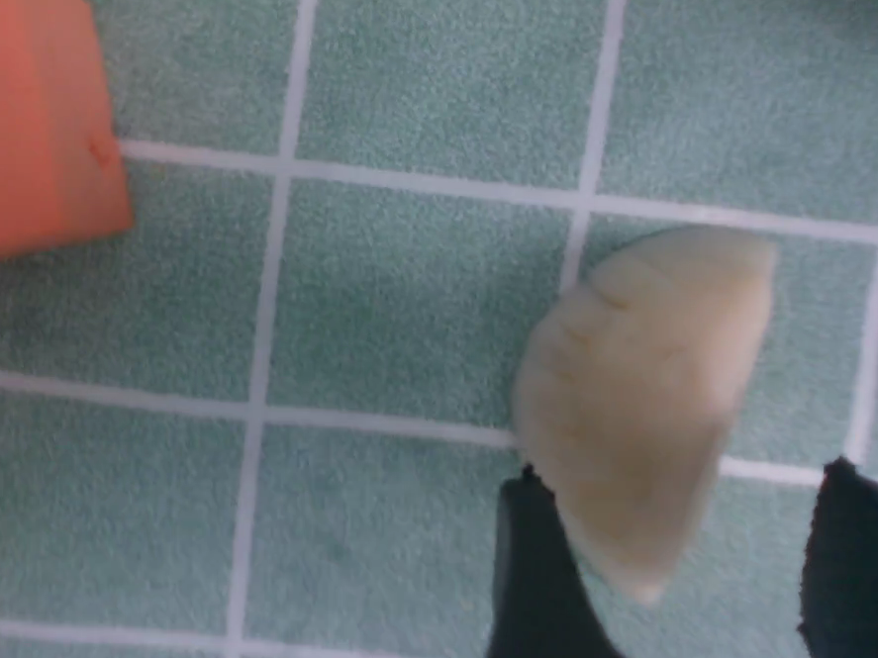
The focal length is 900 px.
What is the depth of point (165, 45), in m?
0.15
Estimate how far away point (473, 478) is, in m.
0.15
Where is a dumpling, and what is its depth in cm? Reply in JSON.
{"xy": [645, 342], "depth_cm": 14.0}
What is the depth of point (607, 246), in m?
0.15
